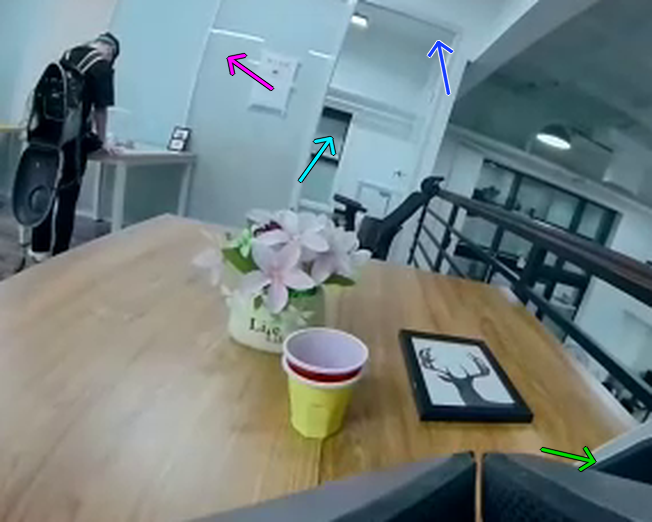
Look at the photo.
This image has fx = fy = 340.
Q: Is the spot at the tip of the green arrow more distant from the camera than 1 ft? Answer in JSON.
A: {"answer": false}
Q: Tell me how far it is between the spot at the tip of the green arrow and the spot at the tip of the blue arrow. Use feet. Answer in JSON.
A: {"answer_ft": 12.0}
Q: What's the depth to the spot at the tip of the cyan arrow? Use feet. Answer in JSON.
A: {"answer_ft": 17.6}
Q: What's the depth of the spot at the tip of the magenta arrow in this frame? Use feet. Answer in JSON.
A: {"answer_ft": 9.7}
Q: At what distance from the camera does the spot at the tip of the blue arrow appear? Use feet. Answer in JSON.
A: {"answer_ft": 9.7}
